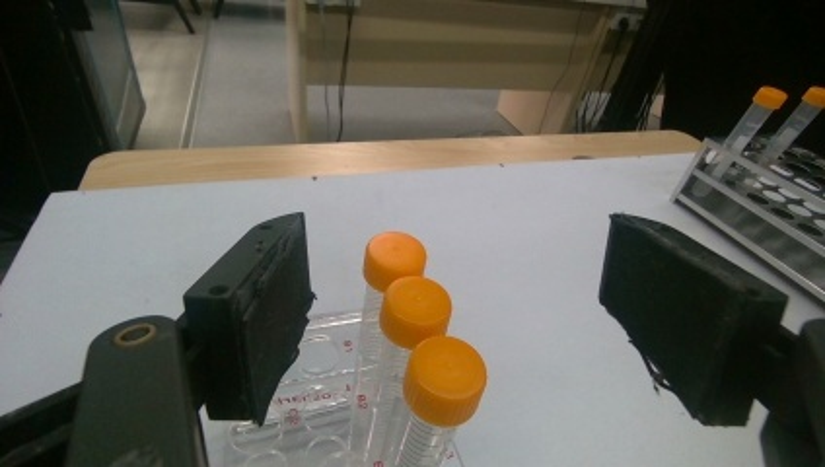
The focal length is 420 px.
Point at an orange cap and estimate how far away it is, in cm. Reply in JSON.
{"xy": [444, 378], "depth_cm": 10.5}
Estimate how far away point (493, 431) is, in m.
0.223
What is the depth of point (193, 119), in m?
1.898
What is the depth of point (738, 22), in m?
1.131
